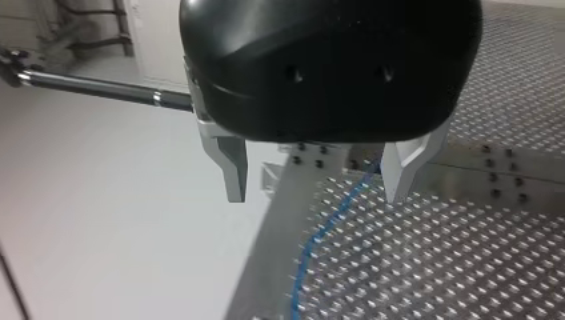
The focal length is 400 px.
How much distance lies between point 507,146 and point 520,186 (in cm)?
8.4

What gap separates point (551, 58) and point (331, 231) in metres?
0.65

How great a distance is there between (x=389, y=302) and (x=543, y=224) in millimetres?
214

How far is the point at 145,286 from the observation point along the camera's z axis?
1.19 metres

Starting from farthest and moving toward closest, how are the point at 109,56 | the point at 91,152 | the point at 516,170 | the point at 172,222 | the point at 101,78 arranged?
the point at 109,56
the point at 101,78
the point at 91,152
the point at 172,222
the point at 516,170

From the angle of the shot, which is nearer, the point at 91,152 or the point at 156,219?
the point at 156,219

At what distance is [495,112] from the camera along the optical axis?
624 millimetres

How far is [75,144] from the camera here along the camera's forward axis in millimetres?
1695

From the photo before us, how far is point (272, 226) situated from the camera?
0.43 metres

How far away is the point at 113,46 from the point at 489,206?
2.32m

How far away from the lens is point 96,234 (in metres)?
1.33

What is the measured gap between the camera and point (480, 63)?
75.6cm

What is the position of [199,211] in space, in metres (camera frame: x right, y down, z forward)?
(-0.310, 0.136, 1.427)

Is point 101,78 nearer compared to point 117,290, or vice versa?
point 117,290

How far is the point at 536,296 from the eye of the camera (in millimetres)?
377

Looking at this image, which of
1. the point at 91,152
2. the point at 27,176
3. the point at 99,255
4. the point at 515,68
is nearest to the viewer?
the point at 515,68

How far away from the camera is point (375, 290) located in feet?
1.23

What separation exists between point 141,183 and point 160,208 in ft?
0.54

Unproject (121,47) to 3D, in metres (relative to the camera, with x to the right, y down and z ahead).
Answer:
(-0.916, -0.695, 2.256)

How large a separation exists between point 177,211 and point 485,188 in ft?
3.70

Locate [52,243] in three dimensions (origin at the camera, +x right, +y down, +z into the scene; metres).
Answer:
(-0.749, 0.226, 1.298)

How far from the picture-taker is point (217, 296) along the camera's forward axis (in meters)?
1.17

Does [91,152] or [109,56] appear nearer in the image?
[91,152]
